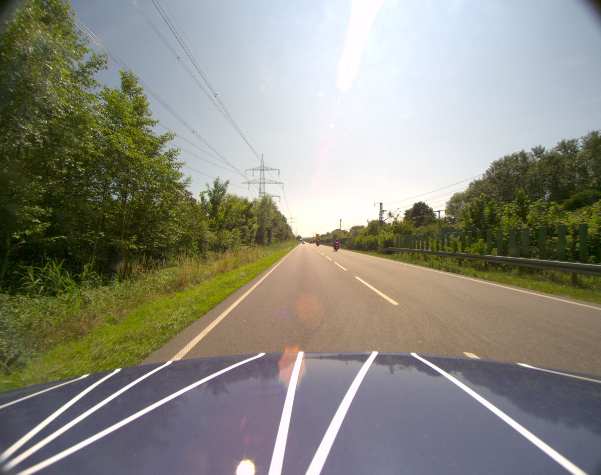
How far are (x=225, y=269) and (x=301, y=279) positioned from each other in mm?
4433

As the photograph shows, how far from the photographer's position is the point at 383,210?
47301 mm

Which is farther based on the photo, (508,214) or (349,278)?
(508,214)

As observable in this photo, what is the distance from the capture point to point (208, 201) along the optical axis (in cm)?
2177

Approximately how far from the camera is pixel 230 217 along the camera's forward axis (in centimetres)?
2179

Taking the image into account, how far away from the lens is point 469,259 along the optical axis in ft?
37.9

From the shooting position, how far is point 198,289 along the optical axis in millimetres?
8025

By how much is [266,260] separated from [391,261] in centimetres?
1014

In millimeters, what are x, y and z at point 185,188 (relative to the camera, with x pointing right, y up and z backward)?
(-5439, 2309, -10430)

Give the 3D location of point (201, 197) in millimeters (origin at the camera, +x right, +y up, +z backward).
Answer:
(-9678, 3841, -21508)

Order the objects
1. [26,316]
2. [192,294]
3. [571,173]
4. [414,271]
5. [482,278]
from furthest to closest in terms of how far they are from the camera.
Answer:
[571,173] → [414,271] → [482,278] → [192,294] → [26,316]

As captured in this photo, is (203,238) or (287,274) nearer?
(287,274)

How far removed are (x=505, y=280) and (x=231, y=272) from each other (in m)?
12.3

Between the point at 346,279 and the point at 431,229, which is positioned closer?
the point at 346,279

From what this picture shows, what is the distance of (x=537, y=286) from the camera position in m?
7.35

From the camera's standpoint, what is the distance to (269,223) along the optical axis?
107 ft

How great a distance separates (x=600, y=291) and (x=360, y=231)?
3235 cm

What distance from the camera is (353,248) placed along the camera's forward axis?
33.0 metres

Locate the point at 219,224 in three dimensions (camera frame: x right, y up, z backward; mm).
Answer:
(-7344, 1181, -19757)

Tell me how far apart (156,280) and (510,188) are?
60302 mm

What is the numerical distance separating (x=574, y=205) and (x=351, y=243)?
30.3 m

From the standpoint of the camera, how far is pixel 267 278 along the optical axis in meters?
9.97

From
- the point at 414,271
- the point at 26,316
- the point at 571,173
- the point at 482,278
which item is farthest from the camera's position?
the point at 571,173
